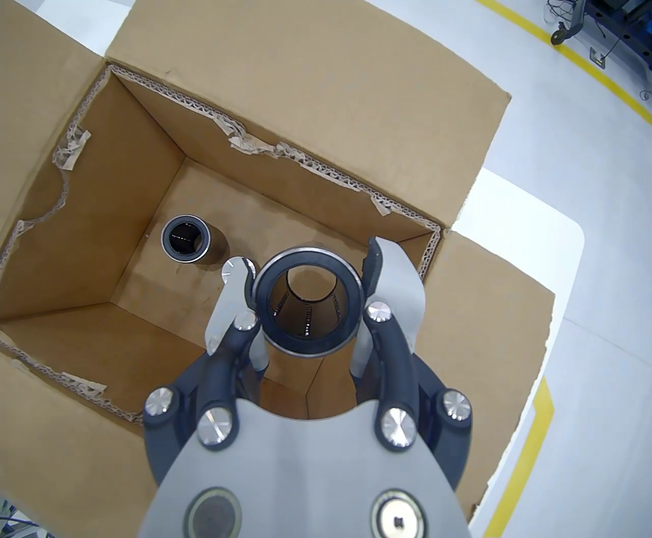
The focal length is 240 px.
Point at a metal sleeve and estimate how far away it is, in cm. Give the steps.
Position in the image: (310, 343)
Opposite edges: (309, 247), (309, 357)
Apparent span = 357 − 247 = 110 px
Physical span ≈ 4.9 cm
Distance = focal length × physical span ÷ apparent span = 240 × 4.9 ÷ 110 = 10.7 cm
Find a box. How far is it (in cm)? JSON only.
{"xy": [316, 65], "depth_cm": 17.5}
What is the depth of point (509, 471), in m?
0.91
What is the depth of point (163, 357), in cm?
25.0
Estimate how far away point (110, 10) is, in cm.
32.1
